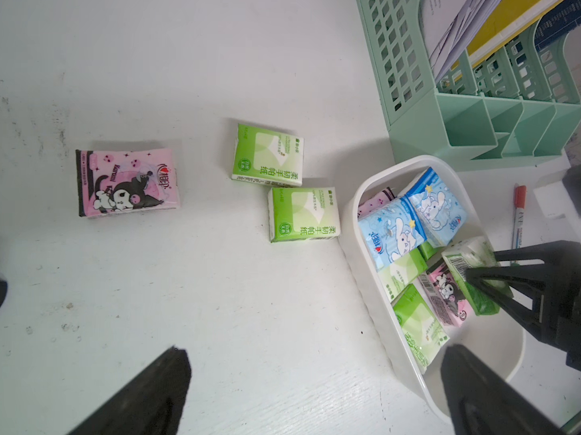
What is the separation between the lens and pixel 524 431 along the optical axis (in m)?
0.06

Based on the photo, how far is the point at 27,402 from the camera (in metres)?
0.23

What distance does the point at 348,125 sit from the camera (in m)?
0.36

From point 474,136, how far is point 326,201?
0.23 meters

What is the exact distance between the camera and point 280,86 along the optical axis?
1.120ft

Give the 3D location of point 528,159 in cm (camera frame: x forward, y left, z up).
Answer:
(39.7, -38.9, 8.8)

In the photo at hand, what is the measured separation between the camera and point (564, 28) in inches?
14.78

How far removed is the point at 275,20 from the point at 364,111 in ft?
0.55

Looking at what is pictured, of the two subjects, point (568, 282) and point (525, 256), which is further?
point (525, 256)

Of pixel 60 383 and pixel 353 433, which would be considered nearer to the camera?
pixel 60 383

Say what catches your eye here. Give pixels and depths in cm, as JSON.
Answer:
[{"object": "storage box", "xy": [487, 352], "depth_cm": 31.3}]

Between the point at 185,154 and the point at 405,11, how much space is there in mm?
317

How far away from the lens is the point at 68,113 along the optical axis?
0.896 feet

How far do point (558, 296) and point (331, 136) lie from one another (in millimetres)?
277

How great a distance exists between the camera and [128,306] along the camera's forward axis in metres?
0.26

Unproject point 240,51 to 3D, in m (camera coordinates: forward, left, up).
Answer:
(0.335, 0.061, 0.194)

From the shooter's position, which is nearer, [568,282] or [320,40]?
[568,282]

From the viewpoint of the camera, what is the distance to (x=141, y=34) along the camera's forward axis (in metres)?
0.31
